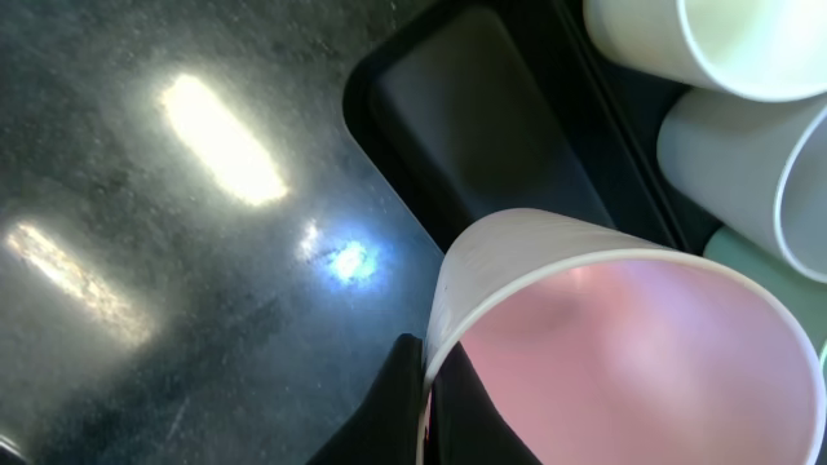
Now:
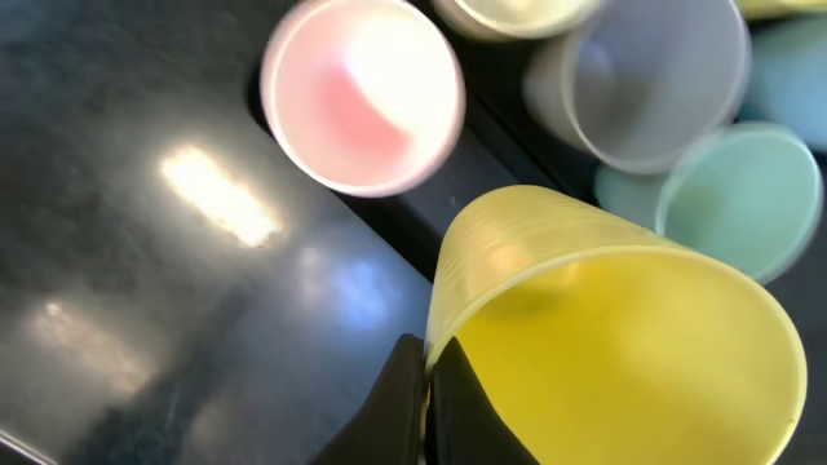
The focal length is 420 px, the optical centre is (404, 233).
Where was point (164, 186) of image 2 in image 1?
[211, 174]
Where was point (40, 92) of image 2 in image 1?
[70, 34]
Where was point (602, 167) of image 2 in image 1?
[730, 229]
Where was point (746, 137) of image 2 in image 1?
out of view
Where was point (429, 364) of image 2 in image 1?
on the gripper
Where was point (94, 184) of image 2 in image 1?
[126, 159]
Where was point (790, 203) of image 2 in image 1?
out of view
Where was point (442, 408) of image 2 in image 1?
on the gripper
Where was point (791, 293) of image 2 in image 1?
out of view
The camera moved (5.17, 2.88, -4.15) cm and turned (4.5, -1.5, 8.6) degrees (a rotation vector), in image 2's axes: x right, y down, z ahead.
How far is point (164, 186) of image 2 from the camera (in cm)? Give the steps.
In image 1: (211, 174)
Lens distortion: small
Corrected for the turn = (211, 174) rotated by (-4.5, 1.5, -8.6) degrees = (221, 236)
Parallax in x = 221 - 164 = 57 px
Pixels from centre = 221 - 404 = -183 px
Depth = (focal length × move right - pixels from centre × move ahead) / parallax = (420 × 5.17 - (-183) × (-4.15)) / 57 = (2171.4 - 759.45) / 57 = 1411.95 / 57 = 24.8 cm
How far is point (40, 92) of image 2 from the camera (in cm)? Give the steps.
In image 1: (70, 34)
Lens distortion: small
Corrected for the turn = (70, 34) rotated by (-4.5, 1.5, -8.6) degrees = (74, 125)
Parallax in x = 74 - 40 = 34 px
Pixels from centre = 74 - 404 = -330 px
Depth = (focal length × move right - pixels from centre × move ahead) / parallax = (420 × 5.17 - (-330) × (-4.15)) / 34 = (2171.4 - 1369.5) / 34 = 801.9 / 34 = 23.6 cm
